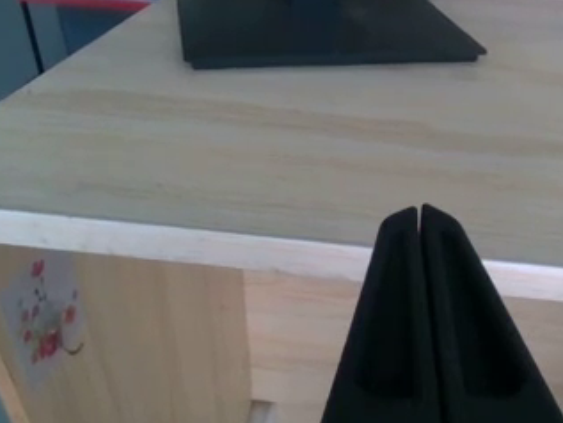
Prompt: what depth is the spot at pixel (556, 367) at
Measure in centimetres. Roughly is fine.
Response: 81 cm

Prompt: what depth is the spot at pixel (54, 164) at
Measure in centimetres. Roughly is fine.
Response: 28 cm

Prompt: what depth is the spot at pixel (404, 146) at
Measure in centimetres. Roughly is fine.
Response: 30 cm

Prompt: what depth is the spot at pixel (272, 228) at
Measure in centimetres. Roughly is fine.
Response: 24 cm

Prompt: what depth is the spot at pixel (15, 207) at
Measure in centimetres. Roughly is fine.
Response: 26 cm

